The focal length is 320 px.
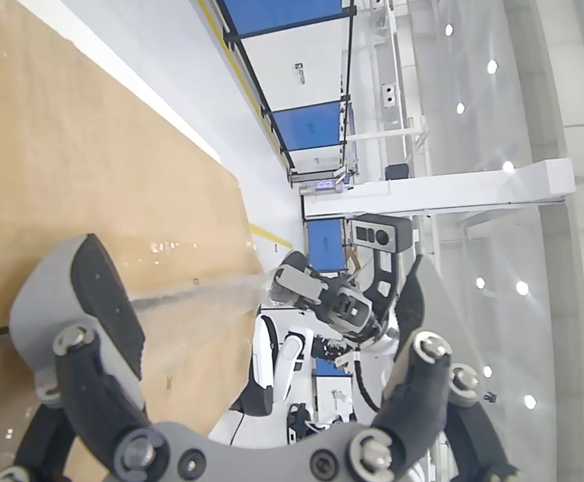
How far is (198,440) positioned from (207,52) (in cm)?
284.8

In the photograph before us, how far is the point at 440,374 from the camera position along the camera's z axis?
0.251ft

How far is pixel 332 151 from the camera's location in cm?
559.5

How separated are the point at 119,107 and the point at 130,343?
0.114 meters

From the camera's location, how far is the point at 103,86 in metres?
0.134

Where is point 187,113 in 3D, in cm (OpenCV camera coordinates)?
(-68.7, -84.8, 202.2)

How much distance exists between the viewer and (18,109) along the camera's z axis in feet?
0.293

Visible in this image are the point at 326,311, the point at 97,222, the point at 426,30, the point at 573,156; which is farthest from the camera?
the point at 426,30

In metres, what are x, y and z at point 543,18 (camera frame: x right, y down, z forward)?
(3.462, -3.053, 4.335)

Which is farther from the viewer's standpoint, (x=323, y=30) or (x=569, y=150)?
(x=569, y=150)

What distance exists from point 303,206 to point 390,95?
2896 millimetres

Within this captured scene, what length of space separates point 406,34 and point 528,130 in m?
3.305

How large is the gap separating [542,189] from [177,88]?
4595 millimetres

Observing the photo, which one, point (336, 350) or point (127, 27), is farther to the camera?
point (336, 350)

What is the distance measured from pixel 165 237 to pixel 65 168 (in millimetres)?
69

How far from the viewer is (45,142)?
0.321 feet

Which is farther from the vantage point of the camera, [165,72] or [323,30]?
[323,30]

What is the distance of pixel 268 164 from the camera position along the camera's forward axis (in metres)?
4.368

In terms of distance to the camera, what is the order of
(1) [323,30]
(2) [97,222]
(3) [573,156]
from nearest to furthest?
(2) [97,222] → (1) [323,30] → (3) [573,156]

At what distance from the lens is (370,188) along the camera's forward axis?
7159 millimetres

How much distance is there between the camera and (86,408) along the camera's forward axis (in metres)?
0.060

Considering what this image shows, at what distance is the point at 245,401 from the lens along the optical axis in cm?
215.2

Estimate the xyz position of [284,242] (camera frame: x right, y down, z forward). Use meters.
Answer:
(-0.129, 0.029, 5.205)
